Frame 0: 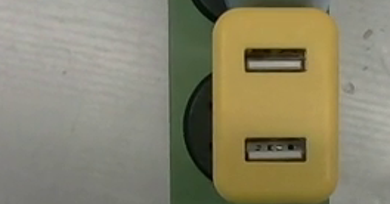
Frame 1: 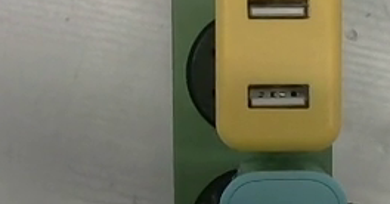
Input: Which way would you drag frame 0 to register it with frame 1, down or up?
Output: up
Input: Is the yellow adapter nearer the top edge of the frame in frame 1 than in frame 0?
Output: yes
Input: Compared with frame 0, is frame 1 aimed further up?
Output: no
